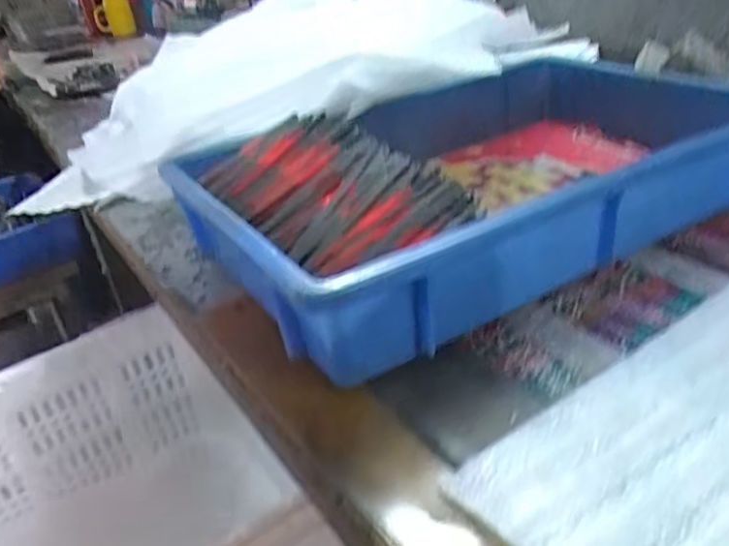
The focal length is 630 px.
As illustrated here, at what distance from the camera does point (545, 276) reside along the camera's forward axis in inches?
15.77

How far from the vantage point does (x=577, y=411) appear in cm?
32.0

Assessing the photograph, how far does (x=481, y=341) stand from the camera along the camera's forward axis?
15.16 inches

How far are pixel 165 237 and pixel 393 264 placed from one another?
1.084ft

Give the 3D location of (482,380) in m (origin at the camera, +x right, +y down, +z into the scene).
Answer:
(0.067, 0.062, 0.359)

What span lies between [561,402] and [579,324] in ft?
0.26

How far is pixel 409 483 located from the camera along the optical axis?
0.30 m

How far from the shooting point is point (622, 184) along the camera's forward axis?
383mm

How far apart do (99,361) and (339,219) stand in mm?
406

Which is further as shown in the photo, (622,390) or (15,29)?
(15,29)

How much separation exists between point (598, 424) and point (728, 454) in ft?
0.19

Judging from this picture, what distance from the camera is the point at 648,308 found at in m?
0.39

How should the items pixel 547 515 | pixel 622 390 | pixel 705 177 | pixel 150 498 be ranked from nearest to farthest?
1. pixel 547 515
2. pixel 622 390
3. pixel 705 177
4. pixel 150 498

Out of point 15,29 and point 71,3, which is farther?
point 15,29

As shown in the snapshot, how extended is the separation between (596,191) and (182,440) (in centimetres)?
60.6

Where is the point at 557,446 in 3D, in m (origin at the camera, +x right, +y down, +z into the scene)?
(0.092, 0.083, 0.298)

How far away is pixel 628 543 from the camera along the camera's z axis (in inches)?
9.85

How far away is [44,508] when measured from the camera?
700mm

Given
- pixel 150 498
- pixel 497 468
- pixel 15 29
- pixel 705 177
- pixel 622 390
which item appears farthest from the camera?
pixel 15 29

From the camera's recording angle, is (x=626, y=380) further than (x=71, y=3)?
No

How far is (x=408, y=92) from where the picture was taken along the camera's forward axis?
0.61m

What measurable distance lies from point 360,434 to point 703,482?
6.38 inches

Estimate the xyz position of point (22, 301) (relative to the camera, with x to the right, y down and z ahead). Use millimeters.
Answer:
(-508, 43, 964)
